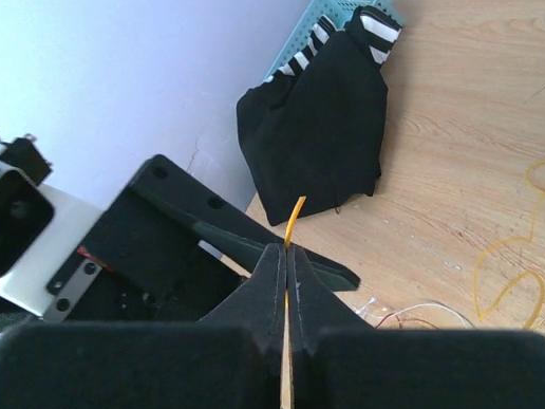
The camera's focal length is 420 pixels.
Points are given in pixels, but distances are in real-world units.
The distance separating pixel x=440, y=19 and pixel x=176, y=245 is roughly 0.621 metres.
The depth gap between pixel x=525, y=315 and the farther pixel x=22, y=82 is 0.294 metres.
Pixel x=80, y=219 lies at roughly 0.217 metres from the camera.
The estimated depth of pixel x=343, y=84 from the camera is 0.649 metres.
